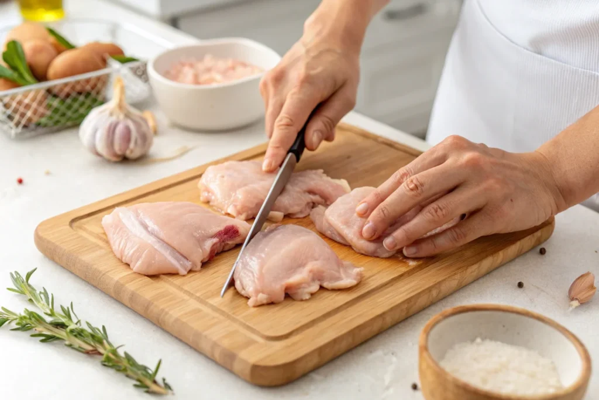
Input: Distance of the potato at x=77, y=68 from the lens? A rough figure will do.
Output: about 1.24 m
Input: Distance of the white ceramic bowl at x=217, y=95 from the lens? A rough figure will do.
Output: about 1.21 m
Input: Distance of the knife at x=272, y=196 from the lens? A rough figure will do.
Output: about 1.05 m
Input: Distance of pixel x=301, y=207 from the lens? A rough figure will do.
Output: about 1.07 m
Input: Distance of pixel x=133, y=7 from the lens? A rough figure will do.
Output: about 1.61 m
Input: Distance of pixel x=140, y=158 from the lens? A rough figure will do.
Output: about 1.20 m
